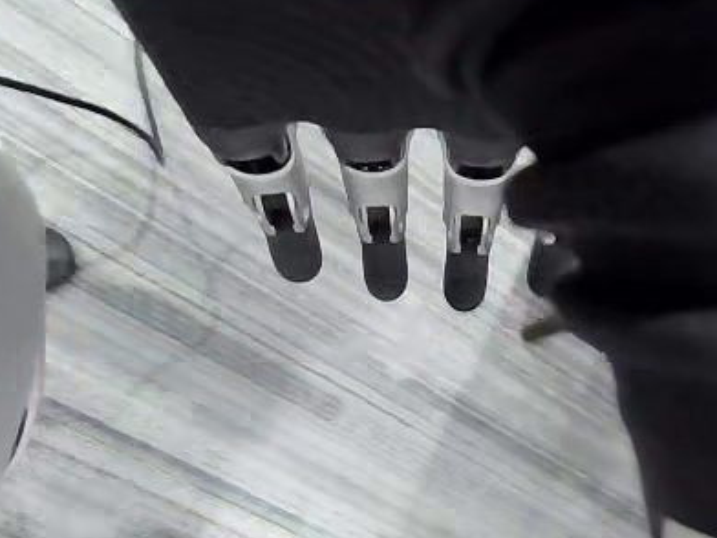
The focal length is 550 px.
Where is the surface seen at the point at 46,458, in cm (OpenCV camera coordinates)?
(-29.3, 18.2, 55.1)

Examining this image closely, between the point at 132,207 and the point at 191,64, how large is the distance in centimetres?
55.9

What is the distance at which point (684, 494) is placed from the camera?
0.058 m

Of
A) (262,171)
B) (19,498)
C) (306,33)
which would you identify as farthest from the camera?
(19,498)

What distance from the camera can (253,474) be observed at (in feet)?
1.913

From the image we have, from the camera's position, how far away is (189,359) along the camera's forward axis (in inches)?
23.42

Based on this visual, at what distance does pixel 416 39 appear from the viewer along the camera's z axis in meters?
0.073

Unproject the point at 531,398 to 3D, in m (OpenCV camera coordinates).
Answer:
(0.221, 0.165, 0.672)

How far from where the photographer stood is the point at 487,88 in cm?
6.7

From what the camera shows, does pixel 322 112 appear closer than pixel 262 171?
Yes

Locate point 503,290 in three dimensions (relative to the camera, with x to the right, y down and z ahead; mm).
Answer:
(186, 27, 693)

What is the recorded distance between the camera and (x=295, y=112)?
99mm

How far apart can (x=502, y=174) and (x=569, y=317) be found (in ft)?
0.245

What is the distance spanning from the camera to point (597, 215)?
2.27 inches

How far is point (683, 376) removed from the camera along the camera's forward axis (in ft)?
0.179

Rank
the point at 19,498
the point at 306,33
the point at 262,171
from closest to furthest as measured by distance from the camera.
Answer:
the point at 306,33 < the point at 262,171 < the point at 19,498

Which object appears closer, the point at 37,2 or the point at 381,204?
the point at 381,204

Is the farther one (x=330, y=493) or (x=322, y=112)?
(x=330, y=493)

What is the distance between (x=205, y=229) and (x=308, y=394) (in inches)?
8.08

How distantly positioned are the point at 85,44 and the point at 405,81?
646mm

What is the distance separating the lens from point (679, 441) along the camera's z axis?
0.057 meters

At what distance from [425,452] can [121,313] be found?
35.6 centimetres

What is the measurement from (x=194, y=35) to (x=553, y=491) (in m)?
0.704
